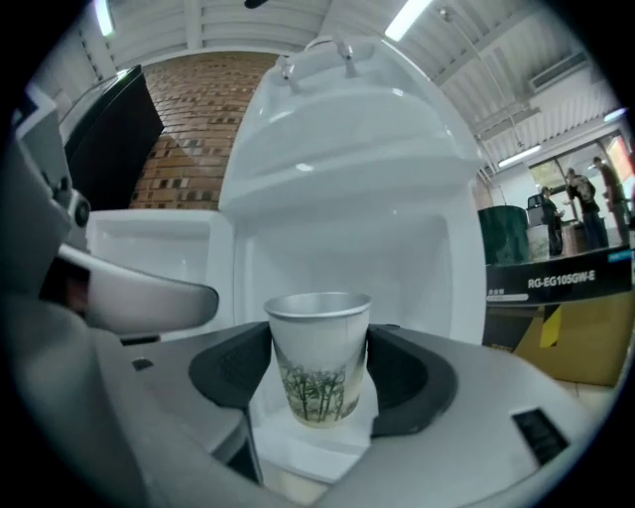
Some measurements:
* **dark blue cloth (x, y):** no dark blue cloth visible
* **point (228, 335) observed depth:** 2.4 inches
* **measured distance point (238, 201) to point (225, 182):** 1.6 inches
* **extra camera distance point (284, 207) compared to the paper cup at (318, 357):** 3.7 inches
